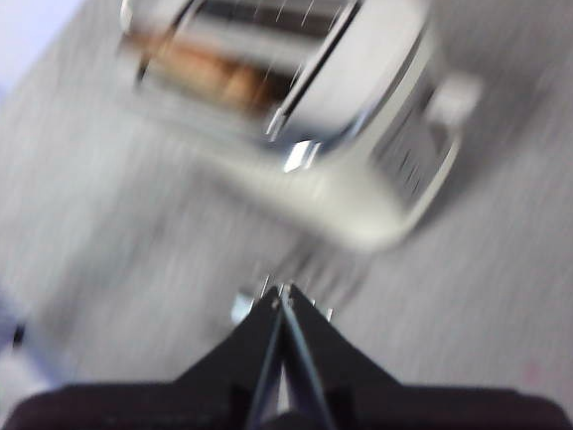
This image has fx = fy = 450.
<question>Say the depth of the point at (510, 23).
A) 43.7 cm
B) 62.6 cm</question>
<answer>A) 43.7 cm</answer>
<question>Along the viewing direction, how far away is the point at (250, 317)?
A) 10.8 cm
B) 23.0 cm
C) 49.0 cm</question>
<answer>A) 10.8 cm</answer>
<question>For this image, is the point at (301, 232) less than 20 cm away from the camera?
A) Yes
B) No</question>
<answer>B) No</answer>
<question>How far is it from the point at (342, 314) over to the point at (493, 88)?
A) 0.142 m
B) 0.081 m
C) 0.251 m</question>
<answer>C) 0.251 m</answer>
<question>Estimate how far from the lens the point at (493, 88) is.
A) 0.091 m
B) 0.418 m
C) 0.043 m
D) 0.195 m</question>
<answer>B) 0.418 m</answer>
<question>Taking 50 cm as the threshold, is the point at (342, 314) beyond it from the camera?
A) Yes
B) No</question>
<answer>B) No</answer>
